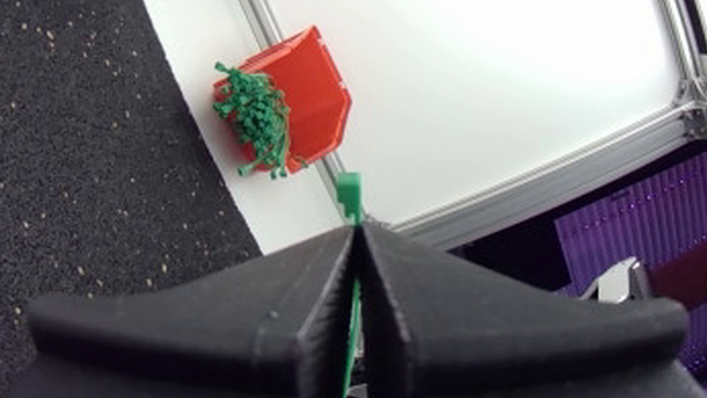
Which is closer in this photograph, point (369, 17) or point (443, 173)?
point (369, 17)

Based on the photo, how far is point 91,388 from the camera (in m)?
0.039

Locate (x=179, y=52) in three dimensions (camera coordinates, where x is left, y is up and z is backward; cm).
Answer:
(21.6, 17.4, -52.3)

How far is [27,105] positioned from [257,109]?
0.796 feet

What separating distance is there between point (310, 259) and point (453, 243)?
0.859 metres

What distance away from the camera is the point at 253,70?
536 millimetres

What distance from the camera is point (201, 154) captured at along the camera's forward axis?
486 mm

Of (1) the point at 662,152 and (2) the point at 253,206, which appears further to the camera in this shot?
(1) the point at 662,152

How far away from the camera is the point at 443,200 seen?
91.8 centimetres

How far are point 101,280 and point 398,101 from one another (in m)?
0.661

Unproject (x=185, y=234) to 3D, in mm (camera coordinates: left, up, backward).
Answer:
(156, -38, -417)

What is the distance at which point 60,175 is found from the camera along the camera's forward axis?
0.947 feet

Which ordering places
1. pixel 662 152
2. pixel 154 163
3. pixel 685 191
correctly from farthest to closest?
1. pixel 685 191
2. pixel 662 152
3. pixel 154 163

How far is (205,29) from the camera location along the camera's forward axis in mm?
611

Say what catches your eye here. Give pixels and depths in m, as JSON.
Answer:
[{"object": "red box", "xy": [304, 85], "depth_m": 0.729}]

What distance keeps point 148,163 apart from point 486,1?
2.124 feet

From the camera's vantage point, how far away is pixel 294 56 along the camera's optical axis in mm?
713

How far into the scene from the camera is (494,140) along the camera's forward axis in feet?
2.816
